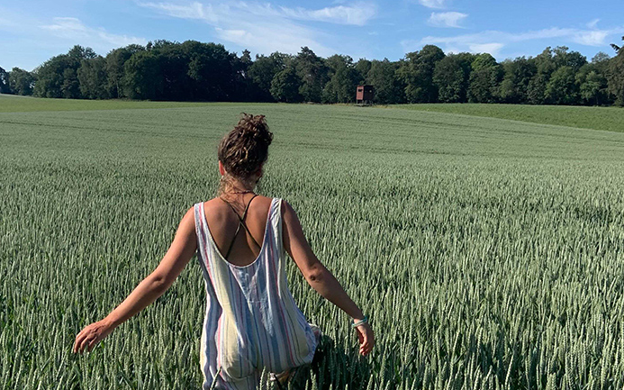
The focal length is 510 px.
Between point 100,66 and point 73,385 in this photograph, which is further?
point 100,66

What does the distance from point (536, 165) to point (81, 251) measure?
41.0 feet

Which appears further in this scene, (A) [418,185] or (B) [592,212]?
(A) [418,185]

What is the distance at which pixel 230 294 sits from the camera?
1.76 meters

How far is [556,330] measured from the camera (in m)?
2.57

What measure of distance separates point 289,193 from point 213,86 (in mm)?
68198

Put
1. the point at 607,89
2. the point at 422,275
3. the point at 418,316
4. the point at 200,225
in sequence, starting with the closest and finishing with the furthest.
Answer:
the point at 200,225
the point at 418,316
the point at 422,275
the point at 607,89

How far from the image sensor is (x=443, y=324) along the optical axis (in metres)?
2.53

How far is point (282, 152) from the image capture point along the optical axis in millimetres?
17039

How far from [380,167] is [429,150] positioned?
30.6 feet

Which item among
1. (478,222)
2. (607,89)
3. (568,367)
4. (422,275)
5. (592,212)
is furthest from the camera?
(607,89)

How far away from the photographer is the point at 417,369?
208 centimetres

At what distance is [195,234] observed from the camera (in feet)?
5.63

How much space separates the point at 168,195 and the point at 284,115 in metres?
31.4

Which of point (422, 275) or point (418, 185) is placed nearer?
point (422, 275)

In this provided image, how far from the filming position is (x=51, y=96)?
71.8 meters

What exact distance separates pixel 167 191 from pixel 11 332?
5.12 m

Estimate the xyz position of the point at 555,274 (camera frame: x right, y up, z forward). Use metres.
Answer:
(1.70, -0.55, 3.61)

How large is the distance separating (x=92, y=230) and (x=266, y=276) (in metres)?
3.37

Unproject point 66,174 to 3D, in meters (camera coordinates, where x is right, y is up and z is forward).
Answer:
(-4.46, 0.38, 9.23)

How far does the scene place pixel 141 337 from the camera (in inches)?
95.4

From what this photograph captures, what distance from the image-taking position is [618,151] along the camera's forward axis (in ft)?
75.2

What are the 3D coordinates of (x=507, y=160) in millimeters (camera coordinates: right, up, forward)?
(5983, 1050, 15741)
